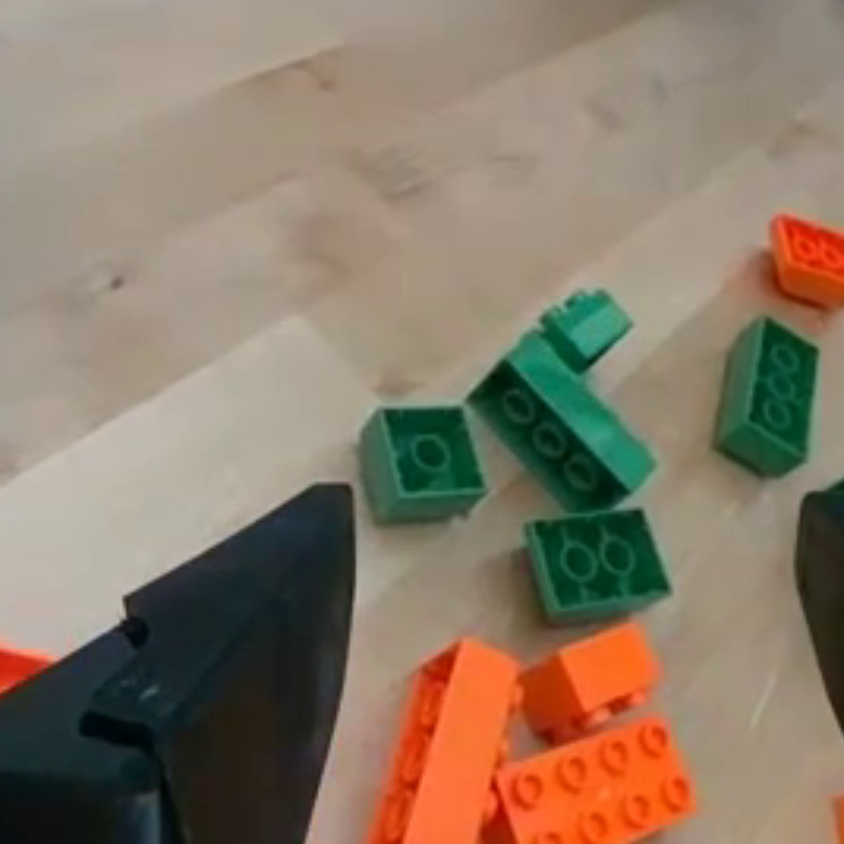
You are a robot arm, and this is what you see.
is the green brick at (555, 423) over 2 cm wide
Yep
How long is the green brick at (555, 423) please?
About 6.4 cm
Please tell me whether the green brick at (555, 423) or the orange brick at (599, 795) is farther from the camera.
The green brick
